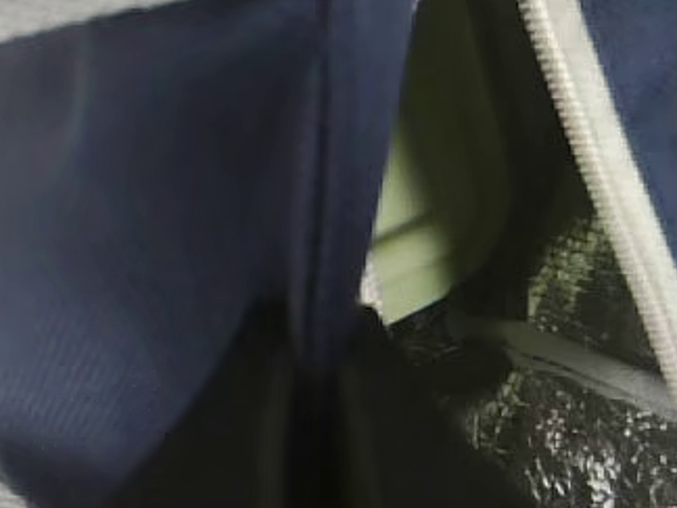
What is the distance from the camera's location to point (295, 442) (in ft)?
0.337

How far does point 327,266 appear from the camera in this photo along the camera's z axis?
0.352 ft

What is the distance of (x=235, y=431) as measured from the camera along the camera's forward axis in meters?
0.089

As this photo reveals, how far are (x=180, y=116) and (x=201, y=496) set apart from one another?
0.172ft

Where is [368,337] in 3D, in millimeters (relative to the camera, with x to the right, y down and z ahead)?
(3, 9, 109)

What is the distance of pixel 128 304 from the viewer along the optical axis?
0.426 feet

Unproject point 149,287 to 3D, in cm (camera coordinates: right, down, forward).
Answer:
(-2.4, 0.4, 12.8)

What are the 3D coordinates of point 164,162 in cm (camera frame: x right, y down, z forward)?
(-2.1, -1.1, 12.1)

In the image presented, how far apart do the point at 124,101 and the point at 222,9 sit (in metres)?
0.020

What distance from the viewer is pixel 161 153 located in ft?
0.396

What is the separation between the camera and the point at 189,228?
0.402 ft

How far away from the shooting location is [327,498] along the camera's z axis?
105 mm

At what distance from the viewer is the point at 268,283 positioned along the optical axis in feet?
0.385

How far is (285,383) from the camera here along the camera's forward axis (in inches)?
3.90

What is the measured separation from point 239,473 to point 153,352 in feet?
0.167
